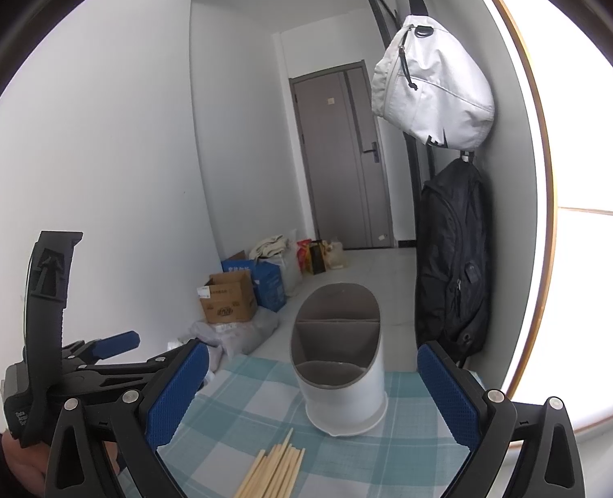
Query: please estimate depth for point 284,263
(Unit: cm) Number only.
Result: 163
Query: From where this photo was taken, how far away is point 339,477? (Unit: cm) Number only.
Result: 19
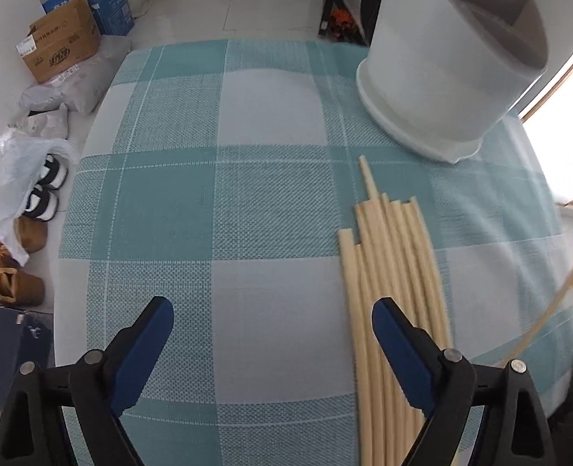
Query: please estimate depth for point 420,211
(Unit: cm) Number only.
Result: 15
Query: From where this photo was taken, how far away is point 390,104? (Unit: cm) Number only.
Result: 15
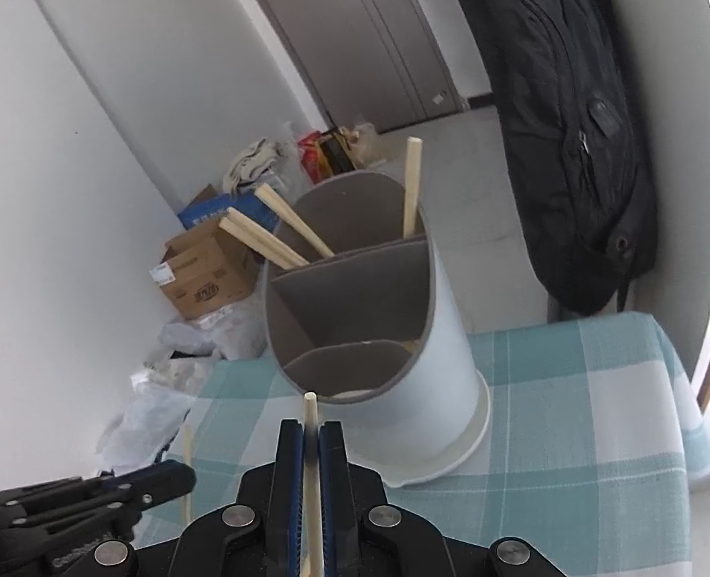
Query: please estimate depth for point 281,170
(Unit: cm) Number only.
Result: 152
Query: From where this photo was taken, how far away is point 481,188? (Unit: cm) Number only.
Result: 143
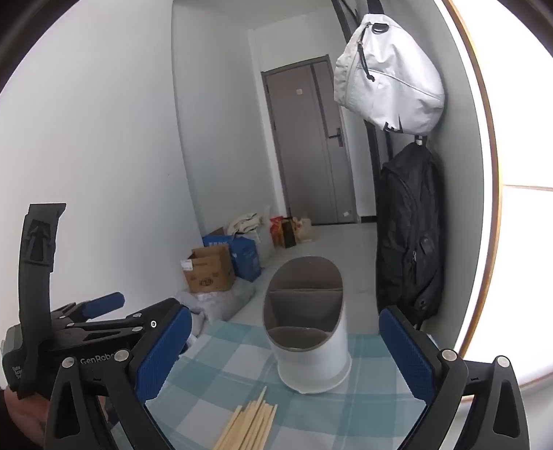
Query: please estimate depth for point 216,159
(Unit: cm) Number only.
Result: 170
Query: From where this photo was taken, how far away is point 145,200? (Unit: cm) Number only.
Result: 108
